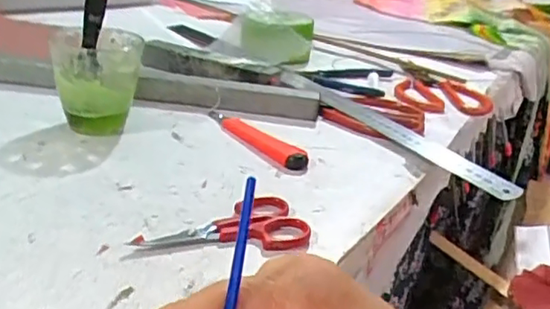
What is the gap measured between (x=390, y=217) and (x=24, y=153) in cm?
30.6

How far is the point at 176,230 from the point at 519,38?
96.5cm

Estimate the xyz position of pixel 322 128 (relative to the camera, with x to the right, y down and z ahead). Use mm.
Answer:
(49, -27, 617)

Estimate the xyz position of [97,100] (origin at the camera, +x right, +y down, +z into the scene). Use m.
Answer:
(-0.159, -0.048, 0.533)

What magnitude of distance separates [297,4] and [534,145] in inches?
23.62

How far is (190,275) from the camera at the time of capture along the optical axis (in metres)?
0.373

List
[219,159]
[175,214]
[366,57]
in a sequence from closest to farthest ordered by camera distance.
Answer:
[175,214] → [219,159] → [366,57]

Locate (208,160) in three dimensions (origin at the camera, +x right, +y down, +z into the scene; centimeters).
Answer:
(-5.8, 0.5, 51.9)

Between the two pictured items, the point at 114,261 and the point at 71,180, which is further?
the point at 71,180

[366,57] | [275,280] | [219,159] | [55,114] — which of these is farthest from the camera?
[366,57]

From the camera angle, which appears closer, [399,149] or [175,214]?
[175,214]

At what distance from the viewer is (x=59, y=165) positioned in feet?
1.611

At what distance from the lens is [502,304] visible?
71.6cm

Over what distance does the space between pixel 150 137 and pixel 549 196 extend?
0.760 m

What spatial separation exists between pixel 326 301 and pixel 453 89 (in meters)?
0.642

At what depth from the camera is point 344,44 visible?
0.933 metres

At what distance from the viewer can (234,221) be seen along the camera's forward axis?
1.358 ft

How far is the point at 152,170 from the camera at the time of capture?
1.616 ft

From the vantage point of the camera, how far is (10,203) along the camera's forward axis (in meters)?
0.427

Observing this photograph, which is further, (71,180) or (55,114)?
(55,114)

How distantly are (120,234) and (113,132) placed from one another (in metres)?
0.181

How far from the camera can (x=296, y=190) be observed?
0.483 meters

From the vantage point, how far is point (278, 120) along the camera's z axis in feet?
2.036
